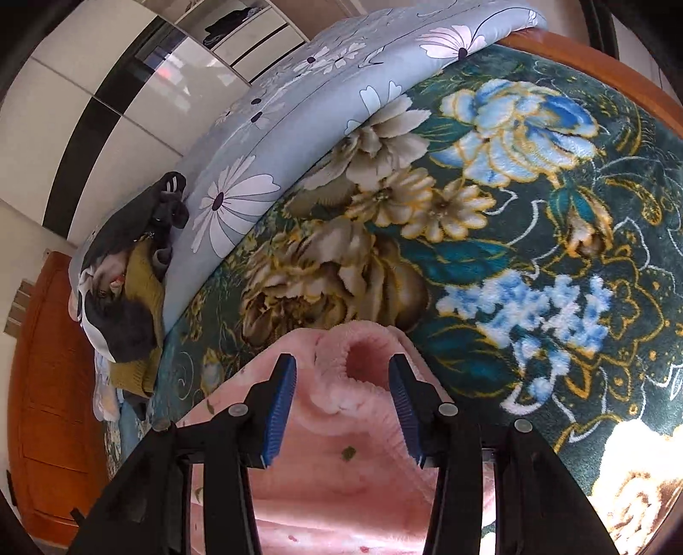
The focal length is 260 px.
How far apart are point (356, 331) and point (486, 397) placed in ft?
0.329

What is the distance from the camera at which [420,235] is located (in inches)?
8.57

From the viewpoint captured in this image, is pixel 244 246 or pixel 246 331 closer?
pixel 246 331

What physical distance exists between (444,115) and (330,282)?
24.6 centimetres

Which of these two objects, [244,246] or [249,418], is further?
[244,246]

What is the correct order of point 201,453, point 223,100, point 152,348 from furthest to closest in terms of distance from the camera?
1. point 223,100
2. point 152,348
3. point 201,453

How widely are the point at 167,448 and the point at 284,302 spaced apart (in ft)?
0.749

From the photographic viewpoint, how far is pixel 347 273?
247 millimetres

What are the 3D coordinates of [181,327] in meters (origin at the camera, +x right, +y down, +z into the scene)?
(-0.301, 0.063, 0.429)

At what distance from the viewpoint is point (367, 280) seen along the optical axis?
231 millimetres

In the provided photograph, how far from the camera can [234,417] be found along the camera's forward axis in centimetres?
7.3

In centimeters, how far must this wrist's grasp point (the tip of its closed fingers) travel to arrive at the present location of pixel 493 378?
10.4

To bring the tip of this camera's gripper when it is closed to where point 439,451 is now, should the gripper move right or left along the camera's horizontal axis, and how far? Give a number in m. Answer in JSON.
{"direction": "right", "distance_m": 0.029}

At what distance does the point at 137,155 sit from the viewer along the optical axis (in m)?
1.079

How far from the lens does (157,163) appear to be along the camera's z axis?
1197 millimetres

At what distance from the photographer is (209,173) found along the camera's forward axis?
1.663 ft

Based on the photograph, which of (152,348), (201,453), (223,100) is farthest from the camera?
(223,100)

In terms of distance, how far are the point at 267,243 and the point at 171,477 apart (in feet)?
1.053

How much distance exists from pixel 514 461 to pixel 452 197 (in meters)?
0.214

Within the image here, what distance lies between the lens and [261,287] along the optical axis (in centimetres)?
31.2

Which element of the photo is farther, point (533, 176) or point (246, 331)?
point (246, 331)

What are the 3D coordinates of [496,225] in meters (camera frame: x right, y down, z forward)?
(0.125, -0.056, 0.179)

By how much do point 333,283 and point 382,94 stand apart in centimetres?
27.6

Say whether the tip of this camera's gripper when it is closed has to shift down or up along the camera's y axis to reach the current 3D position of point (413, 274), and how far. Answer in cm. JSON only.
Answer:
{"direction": "up", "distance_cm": 5.3}

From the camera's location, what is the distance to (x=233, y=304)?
0.342 meters

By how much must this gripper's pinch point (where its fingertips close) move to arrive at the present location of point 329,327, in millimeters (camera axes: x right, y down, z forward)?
(-11, -7, 107)

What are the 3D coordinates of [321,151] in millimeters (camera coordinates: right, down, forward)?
(-27, -201, 332)
